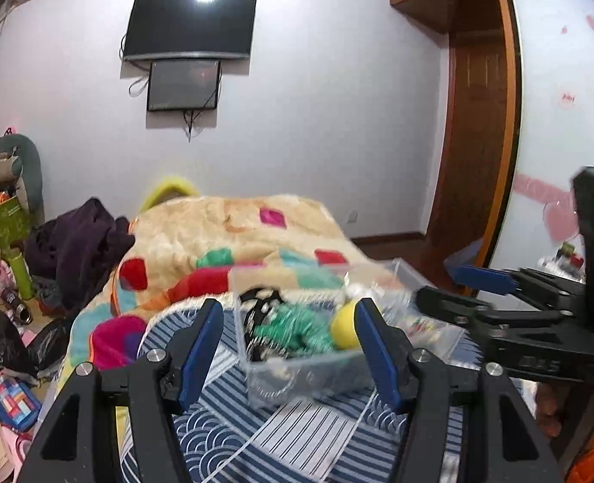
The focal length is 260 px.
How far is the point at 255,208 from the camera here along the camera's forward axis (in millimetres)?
860

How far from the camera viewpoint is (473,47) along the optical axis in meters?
1.38

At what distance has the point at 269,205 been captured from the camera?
89.7 cm

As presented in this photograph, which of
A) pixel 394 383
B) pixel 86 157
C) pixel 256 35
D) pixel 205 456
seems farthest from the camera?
pixel 256 35

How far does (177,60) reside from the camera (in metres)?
1.06

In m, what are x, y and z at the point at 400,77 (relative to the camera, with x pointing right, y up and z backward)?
(0.822, 1.275, -1.660)

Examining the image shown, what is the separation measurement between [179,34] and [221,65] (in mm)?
326

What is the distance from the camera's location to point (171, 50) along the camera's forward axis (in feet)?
3.34

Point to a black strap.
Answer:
(260,299)

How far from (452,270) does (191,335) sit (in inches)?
77.92

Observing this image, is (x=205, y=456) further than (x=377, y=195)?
No

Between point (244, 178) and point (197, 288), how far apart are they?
1.20m

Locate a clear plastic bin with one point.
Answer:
(324, 367)

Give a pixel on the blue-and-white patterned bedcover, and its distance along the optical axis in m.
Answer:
[290, 440], 0.188 m

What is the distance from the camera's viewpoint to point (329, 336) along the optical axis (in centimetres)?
25.5

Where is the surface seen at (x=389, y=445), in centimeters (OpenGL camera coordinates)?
(8.8, -19.2, -18.2)

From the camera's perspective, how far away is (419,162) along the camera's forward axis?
2057 mm

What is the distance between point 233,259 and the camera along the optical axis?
1.998ft

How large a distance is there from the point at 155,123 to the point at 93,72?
0.55 meters

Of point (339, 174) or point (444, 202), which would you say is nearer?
point (339, 174)
